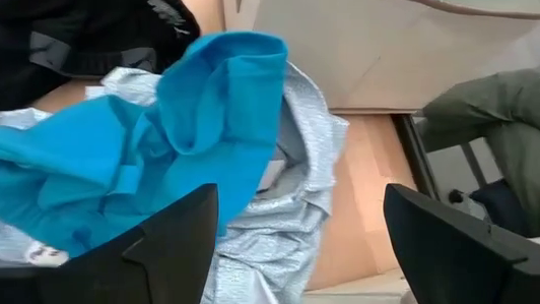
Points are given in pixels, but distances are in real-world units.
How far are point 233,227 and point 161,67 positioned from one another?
0.683ft

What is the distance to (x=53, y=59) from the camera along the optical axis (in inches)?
12.84

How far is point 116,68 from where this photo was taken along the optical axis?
1.212 feet

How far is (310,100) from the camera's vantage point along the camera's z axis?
12.47 inches

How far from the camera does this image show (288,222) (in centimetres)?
31.9

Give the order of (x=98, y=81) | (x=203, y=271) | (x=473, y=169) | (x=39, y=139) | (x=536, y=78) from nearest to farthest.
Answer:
(x=203, y=271)
(x=39, y=139)
(x=98, y=81)
(x=536, y=78)
(x=473, y=169)

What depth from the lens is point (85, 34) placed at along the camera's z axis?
1.136 ft

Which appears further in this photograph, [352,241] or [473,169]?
[473,169]

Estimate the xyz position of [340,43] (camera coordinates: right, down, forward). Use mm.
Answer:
(67, -103, 308)

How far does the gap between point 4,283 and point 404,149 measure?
0.484 m

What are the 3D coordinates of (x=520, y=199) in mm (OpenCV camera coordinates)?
(695, 133, 901)

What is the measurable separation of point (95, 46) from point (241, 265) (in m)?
0.283

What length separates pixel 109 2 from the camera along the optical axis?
345mm

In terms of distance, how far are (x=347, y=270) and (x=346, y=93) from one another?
0.682 feet

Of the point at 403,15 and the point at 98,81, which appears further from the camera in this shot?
the point at 98,81

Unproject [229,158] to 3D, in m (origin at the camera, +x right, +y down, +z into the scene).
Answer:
(-0.034, 0.005, 0.284)

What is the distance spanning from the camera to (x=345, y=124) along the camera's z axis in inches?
14.32

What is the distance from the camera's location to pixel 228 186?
28.1 centimetres

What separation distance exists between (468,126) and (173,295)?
115.9 centimetres

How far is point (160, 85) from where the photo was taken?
10.17 inches

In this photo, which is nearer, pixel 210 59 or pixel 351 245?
pixel 210 59

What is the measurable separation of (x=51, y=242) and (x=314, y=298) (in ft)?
0.751

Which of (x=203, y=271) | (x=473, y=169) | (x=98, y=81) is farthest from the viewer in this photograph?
(x=473, y=169)
